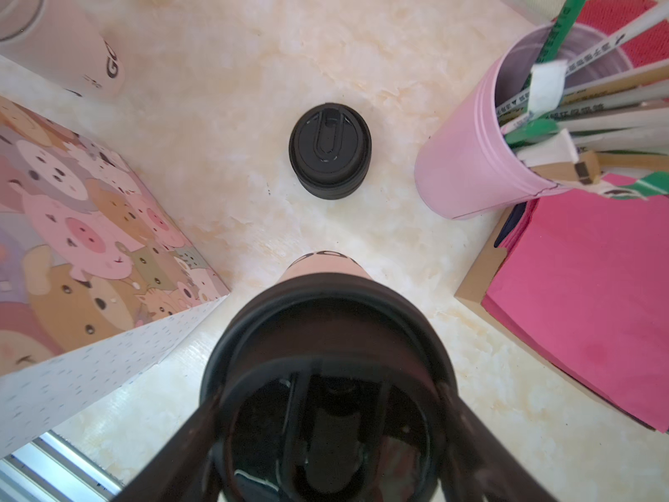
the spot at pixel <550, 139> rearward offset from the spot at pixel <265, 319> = 55 mm
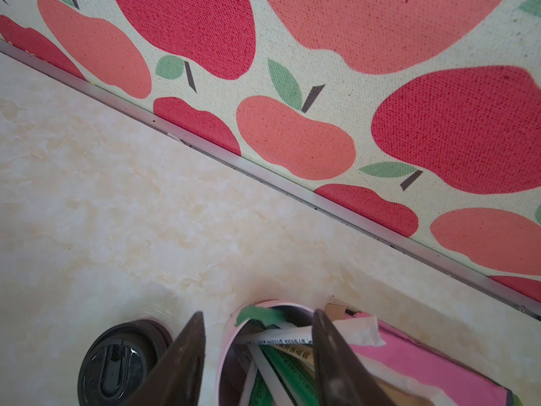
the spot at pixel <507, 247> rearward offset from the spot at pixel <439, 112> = 124 mm
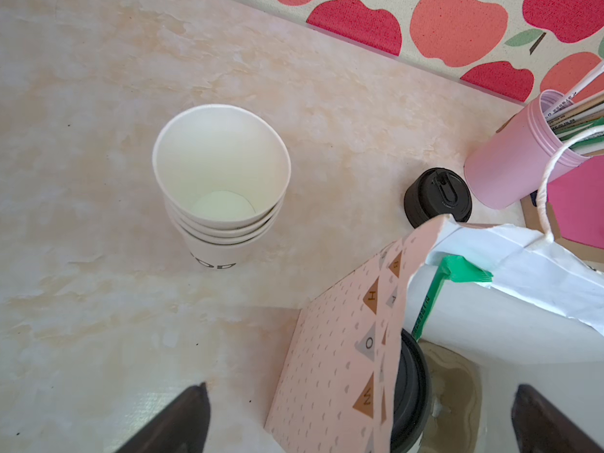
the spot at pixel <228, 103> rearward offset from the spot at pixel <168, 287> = 96 mm
